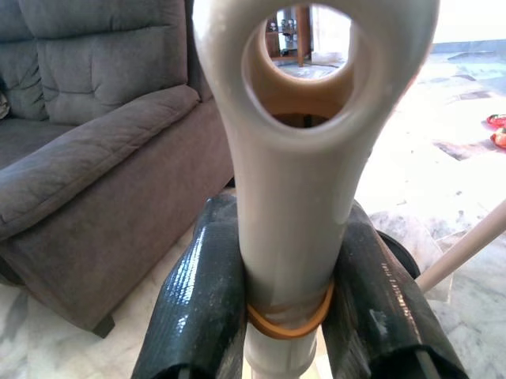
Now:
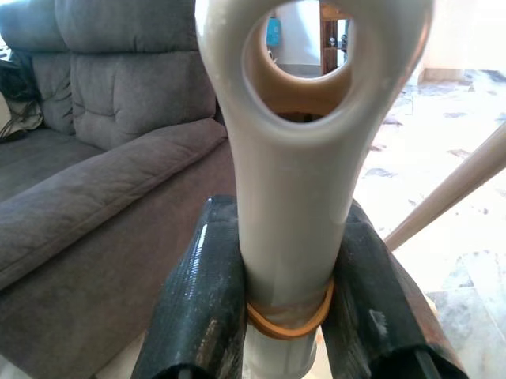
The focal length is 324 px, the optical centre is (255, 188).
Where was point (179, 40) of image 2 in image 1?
[153, 17]
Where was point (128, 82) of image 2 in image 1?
[107, 58]
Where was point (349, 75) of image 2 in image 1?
on the gripper
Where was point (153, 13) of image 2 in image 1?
out of view
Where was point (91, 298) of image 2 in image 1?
[107, 233]
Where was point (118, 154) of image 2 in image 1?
[111, 116]
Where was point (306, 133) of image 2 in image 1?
moved
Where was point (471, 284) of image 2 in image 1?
[405, 201]
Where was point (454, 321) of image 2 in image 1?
[395, 227]
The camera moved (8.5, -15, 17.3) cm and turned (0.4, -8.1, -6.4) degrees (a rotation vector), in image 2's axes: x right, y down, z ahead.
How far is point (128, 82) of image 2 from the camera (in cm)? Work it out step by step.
Same point in image 1: (107, 58)
Lens distortion: small
With the camera's turn undone = (107, 58) rotated by (-0.4, 8.1, 6.4) degrees = (174, 54)
Shift in x = 174 - 128 = 46 px
Pixels from centre = 174 - 255 = -81 px
Depth = (focal length × move right - pixels from centre × move ahead) / shift = (324 × 8.5 - (-81) × 17.3) / 46 = (2754 - (-1401.3)) / 46 = 4155.3 / 46 = 90.3 cm
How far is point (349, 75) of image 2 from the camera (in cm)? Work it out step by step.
Same point in image 1: it moves with the camera, so can't triangulate
Depth ≈ 7.3 cm
